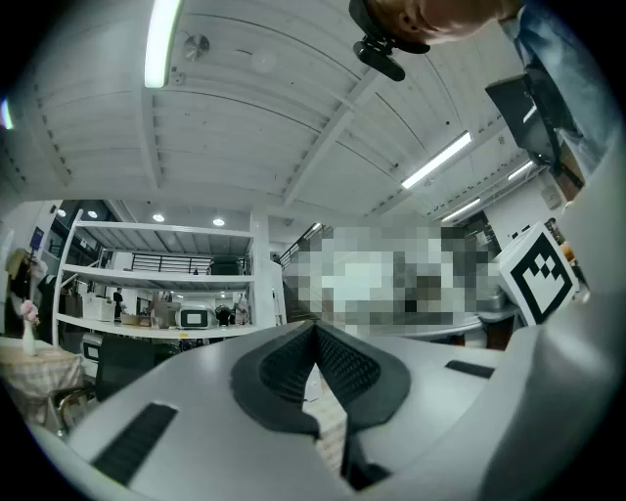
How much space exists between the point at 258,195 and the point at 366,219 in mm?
2319

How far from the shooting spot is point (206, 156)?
1.360m

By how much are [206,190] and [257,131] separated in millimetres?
1095

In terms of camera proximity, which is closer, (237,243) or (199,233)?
(199,233)

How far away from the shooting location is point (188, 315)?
928 millimetres

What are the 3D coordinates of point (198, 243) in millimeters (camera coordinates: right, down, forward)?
(-1151, -76, 1266)

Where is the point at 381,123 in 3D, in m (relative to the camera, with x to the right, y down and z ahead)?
(0.820, -1.504, 1.327)

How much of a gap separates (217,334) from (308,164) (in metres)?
1.927

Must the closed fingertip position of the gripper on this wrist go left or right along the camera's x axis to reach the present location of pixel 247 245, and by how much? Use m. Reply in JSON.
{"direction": "left", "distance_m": 0.699}

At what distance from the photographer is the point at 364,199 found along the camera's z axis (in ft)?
8.808

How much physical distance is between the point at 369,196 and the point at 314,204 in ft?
3.487

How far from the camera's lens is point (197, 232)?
1062mm

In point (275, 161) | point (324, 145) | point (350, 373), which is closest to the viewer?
point (350, 373)

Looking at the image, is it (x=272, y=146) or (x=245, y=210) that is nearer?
(x=272, y=146)

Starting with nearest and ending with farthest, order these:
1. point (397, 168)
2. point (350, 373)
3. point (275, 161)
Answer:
point (350, 373) < point (275, 161) < point (397, 168)

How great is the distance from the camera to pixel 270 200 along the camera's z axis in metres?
2.181

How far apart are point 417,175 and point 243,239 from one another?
2.324m

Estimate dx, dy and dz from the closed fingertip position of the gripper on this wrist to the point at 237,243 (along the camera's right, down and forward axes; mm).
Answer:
(-788, -132, 1318)

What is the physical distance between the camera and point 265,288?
1.607 meters

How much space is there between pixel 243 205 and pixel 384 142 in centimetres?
219.3

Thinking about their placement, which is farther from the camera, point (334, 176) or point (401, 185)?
point (401, 185)

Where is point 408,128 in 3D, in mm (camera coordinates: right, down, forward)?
(1218, -1556, 1355)

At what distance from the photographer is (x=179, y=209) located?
2.343 metres

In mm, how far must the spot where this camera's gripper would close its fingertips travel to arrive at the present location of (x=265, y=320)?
1609

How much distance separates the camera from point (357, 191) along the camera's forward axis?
8.044 ft

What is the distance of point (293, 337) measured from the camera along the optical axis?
0.087 metres

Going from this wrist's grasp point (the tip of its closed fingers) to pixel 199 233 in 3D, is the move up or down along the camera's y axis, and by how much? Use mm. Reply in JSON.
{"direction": "up", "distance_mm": 203}
